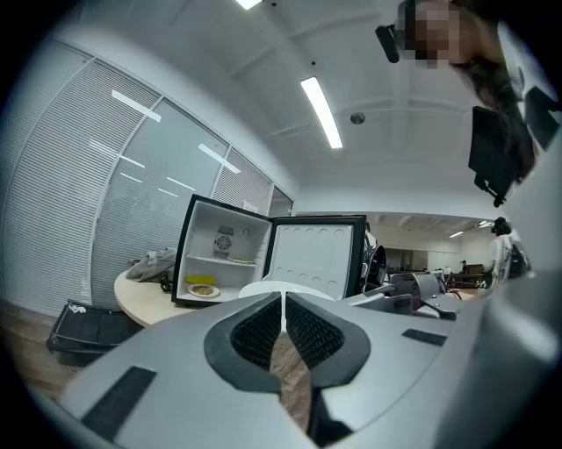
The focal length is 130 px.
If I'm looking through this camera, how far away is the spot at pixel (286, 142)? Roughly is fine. 2.7 metres
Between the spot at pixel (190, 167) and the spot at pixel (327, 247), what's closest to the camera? the spot at pixel (327, 247)
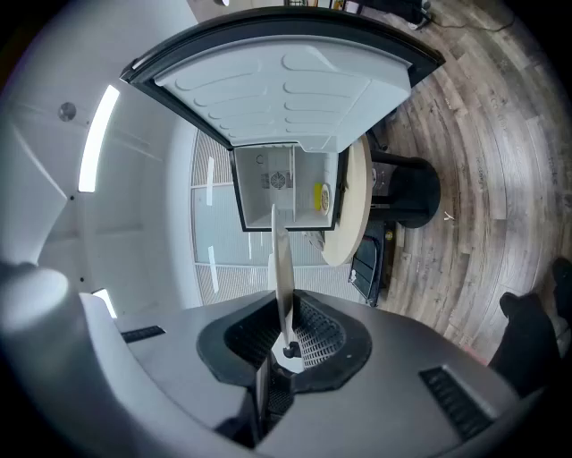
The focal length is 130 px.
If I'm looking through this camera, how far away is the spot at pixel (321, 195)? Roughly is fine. 0.7 metres
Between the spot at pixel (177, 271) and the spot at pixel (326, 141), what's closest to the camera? the spot at pixel (326, 141)
